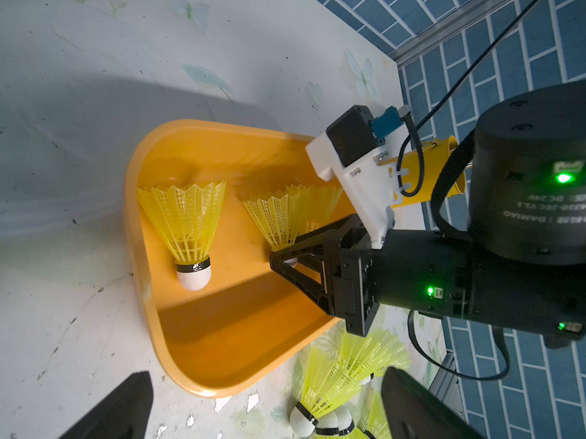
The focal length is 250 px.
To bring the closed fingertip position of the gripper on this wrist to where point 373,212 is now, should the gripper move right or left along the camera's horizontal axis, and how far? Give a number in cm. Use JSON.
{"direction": "right", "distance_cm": 6.5}

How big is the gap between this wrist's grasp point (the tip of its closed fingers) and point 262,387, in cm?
17.9

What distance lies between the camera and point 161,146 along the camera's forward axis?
0.145 meters

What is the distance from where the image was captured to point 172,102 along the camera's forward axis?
0.215 metres

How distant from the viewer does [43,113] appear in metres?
0.147

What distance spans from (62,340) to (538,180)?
25.7cm

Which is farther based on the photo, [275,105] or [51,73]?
[275,105]

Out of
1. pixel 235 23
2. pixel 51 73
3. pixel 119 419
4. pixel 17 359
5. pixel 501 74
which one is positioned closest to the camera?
pixel 119 419

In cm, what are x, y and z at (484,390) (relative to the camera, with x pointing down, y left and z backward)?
(41.0, -48.4, -66.0)

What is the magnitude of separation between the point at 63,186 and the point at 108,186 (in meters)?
0.025

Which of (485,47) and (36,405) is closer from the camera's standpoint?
(36,405)

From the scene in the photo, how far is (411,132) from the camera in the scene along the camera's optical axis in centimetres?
17.6

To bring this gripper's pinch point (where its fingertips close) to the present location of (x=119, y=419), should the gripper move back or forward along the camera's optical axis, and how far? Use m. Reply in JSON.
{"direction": "back", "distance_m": 0.028}

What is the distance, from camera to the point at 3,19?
0.461 feet

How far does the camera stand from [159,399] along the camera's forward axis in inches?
6.60

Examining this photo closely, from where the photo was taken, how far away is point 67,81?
160 millimetres

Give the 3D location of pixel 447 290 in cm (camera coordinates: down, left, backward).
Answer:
(4.1, -9.3, -16.0)

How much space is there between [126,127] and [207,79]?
0.329 ft

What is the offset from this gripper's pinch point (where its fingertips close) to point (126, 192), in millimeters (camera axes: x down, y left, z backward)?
(-69, 76, -28)

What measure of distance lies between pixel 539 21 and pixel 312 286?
682 millimetres

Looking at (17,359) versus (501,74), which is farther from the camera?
(501,74)

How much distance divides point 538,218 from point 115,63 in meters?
0.278

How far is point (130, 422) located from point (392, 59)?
796 millimetres

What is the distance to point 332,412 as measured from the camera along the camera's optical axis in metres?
0.283

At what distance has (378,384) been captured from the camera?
394 millimetres

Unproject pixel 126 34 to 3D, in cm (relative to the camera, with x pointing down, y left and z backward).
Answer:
(-14.1, 13.6, -19.5)

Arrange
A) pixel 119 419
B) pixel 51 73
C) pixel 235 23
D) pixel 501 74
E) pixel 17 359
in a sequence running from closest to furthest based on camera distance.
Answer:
pixel 119 419, pixel 17 359, pixel 51 73, pixel 235 23, pixel 501 74
